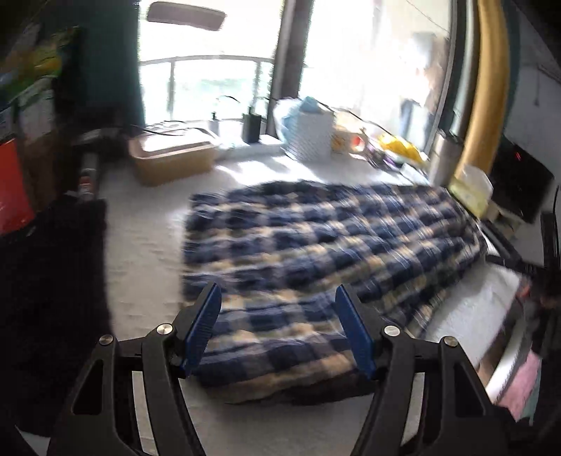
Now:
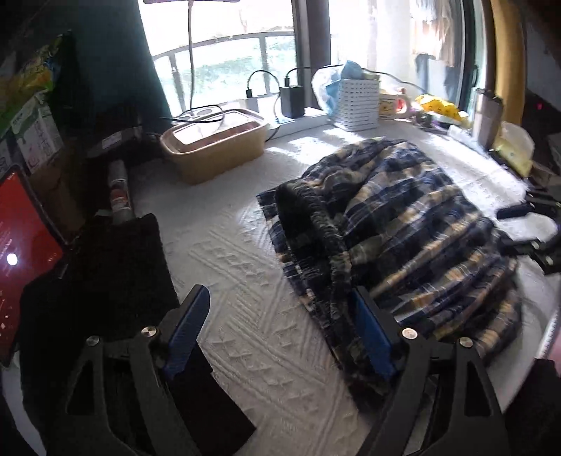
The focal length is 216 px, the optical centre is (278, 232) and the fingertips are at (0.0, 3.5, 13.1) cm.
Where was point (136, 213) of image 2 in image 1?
[96, 199]
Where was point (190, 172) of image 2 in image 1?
[145, 175]
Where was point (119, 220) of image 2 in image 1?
[80, 201]
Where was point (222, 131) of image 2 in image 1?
[180, 145]
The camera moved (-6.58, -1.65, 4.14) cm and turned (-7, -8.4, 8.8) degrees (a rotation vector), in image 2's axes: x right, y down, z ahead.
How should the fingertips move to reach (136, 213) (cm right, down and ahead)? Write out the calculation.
Same point in image 1: (96, 199)
Lens distortion: too large to triangulate
Depth by eye ≈ 25.5 cm
Right of the camera ≈ -20.0 cm
Down from the camera ≈ -2.7 cm
From the fingertips = (right, down, depth) − fingertips = (-20.0, -2.7, 25.5) − (0.0, 3.5, 13.1) = (-20.0, -6.2, 12.4) cm
Between the fingers? no
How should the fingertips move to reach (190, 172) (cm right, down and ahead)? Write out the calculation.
Same point in image 1: (145, 175)
Lens distortion: too large to triangulate
Depth by eye ≈ 27.1 cm
Right of the camera ≈ -12.2 cm
Down from the camera ≈ -8.2 cm
From the fingertips = (right, down, depth) − fingertips = (-12.2, -8.2, 27.1) − (0.0, 3.5, 13.1) = (-12.2, -11.7, 14.0) cm
Between the fingers? no
